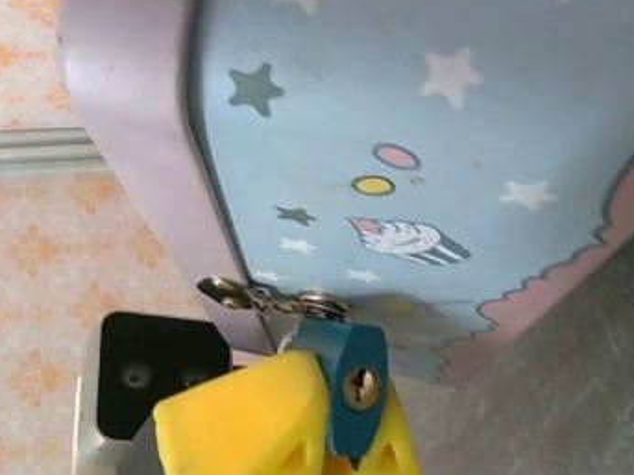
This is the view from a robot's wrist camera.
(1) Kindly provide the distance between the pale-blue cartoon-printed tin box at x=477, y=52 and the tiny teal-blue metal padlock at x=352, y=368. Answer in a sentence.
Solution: Between the pale-blue cartoon-printed tin box at x=477, y=52 and the tiny teal-blue metal padlock at x=352, y=368, the distance is 2.9 inches.
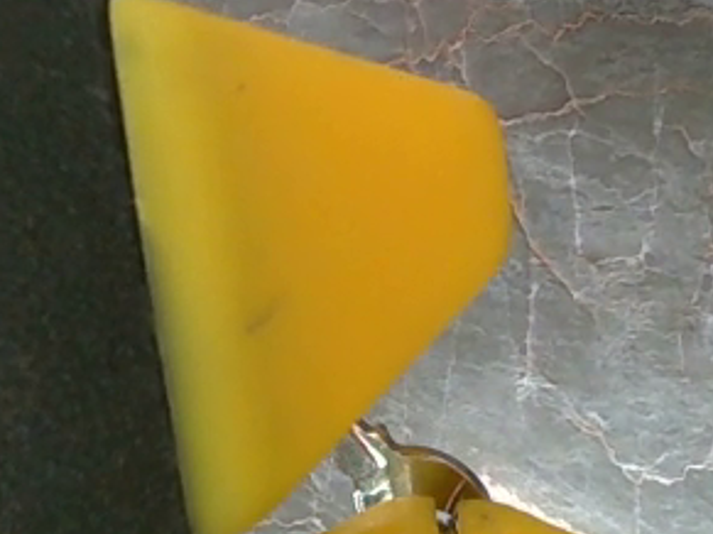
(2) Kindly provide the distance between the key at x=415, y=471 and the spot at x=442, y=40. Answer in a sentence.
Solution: Between the key at x=415, y=471 and the spot at x=442, y=40, the distance is 4.5 inches.
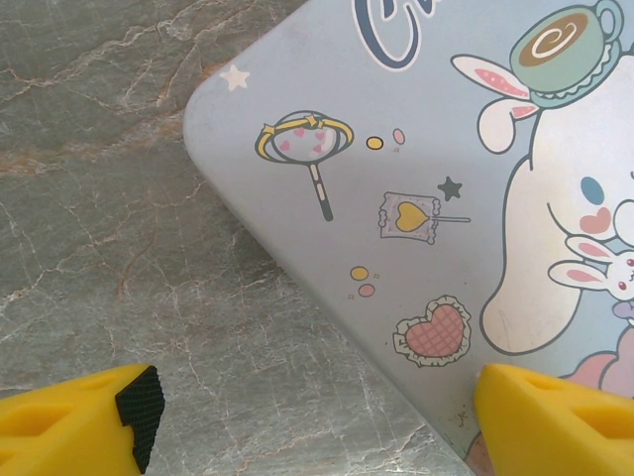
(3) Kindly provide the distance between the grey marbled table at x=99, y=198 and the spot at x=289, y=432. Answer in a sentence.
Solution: Between the grey marbled table at x=99, y=198 and the spot at x=289, y=432, the distance is 4.7 inches.
